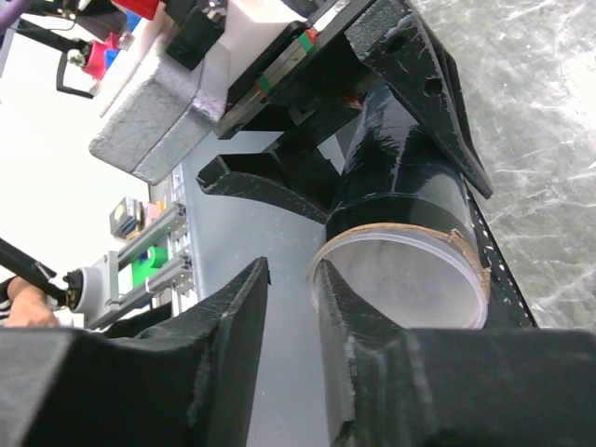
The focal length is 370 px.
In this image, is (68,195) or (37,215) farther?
(68,195)

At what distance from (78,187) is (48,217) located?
0.266 meters

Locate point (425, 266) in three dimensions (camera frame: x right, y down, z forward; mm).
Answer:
(46, 17, 140)

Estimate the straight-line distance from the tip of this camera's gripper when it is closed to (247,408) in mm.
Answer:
56

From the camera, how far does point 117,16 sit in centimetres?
109.8

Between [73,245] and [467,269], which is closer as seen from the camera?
[467,269]

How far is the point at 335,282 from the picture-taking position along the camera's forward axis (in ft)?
0.371

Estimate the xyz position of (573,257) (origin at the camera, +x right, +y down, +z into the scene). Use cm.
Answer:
(24.4, 3.2, 33.0)

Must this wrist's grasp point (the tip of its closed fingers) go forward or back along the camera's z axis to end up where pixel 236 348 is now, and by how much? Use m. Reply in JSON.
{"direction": "back", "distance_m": 0.056}

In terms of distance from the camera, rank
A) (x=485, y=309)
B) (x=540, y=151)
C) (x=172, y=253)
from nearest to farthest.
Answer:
(x=485, y=309) < (x=540, y=151) < (x=172, y=253)

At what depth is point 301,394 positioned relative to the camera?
49.1 cm

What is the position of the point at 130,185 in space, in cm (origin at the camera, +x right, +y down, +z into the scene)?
(-120.9, -25.0, 252.3)

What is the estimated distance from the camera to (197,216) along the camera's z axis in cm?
73.9

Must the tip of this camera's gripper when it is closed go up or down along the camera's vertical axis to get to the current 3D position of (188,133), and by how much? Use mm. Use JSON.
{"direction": "up", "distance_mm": 44}

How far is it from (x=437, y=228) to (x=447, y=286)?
0.028 meters

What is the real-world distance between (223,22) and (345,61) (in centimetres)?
7.3

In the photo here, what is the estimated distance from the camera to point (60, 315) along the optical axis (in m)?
0.855

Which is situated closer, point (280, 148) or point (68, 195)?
point (280, 148)

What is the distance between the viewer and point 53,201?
84.90 inches

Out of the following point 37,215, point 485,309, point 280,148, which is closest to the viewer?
point 485,309

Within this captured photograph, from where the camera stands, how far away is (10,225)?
1963 mm

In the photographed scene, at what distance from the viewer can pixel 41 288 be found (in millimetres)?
821

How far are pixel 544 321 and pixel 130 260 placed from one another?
33.04 inches

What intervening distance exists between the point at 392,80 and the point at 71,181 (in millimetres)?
2605

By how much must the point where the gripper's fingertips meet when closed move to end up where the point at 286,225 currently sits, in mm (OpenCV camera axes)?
(-24, -12, 419)

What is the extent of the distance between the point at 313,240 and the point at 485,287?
0.401m

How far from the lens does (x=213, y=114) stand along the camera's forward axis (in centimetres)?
10.3
